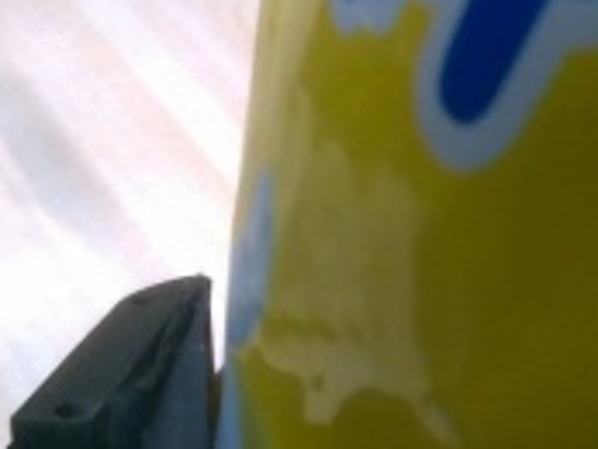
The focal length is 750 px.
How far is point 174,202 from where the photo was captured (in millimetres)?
220

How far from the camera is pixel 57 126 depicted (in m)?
0.236

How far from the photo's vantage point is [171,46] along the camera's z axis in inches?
11.02

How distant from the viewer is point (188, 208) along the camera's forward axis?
0.219 m

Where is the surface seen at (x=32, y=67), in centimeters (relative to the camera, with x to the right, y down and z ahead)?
(-8.5, -5.0, 25.7)

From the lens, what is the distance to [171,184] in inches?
8.87

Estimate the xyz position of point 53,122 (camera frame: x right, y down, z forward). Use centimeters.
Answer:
(-7.3, -3.0, 23.8)

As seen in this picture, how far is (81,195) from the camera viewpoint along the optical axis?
0.709 feet

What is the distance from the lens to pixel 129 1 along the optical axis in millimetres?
298

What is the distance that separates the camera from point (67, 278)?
19.2 centimetres

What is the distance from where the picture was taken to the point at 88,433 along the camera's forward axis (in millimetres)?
73

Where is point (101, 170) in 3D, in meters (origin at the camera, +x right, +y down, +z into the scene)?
(-0.056, -0.015, 0.225)
